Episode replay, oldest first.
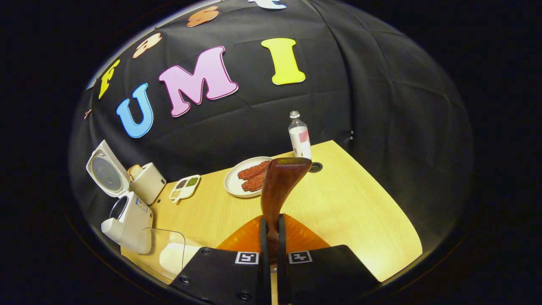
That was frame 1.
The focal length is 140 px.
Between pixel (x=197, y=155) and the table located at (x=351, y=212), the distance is 27.1 inches.
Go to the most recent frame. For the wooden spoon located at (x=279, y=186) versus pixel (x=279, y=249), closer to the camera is pixel (x=279, y=249).
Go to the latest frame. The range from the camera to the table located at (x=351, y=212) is 9.0 inches.
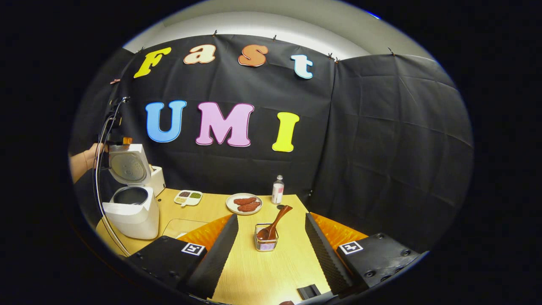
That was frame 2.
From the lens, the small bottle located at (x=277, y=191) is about 27.4 inches away.
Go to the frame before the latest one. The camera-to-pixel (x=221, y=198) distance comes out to 15.5 inches.
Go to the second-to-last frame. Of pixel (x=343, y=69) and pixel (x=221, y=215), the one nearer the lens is pixel (x=221, y=215).
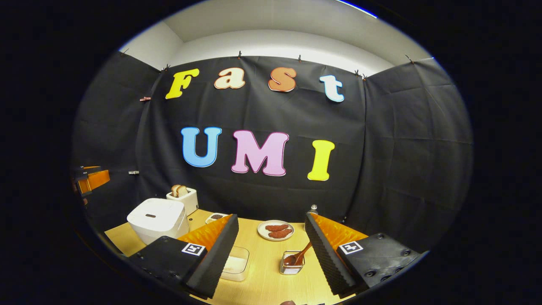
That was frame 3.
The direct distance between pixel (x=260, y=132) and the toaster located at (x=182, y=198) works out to 26.3 inches.
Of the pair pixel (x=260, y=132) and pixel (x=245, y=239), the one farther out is pixel (x=260, y=132).
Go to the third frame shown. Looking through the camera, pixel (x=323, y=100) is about 34.2 inches away.
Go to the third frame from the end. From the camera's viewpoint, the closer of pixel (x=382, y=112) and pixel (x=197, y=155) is pixel (x=382, y=112).
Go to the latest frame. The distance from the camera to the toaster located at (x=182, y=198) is 24.5 inches.
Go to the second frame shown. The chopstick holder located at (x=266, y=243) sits 14.2 inches from the camera.
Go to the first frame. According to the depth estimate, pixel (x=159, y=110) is 18.8 inches from the camera.
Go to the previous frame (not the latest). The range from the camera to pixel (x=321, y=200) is 38.2 inches.
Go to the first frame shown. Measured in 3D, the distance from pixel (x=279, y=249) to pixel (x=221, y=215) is 12.5 inches.
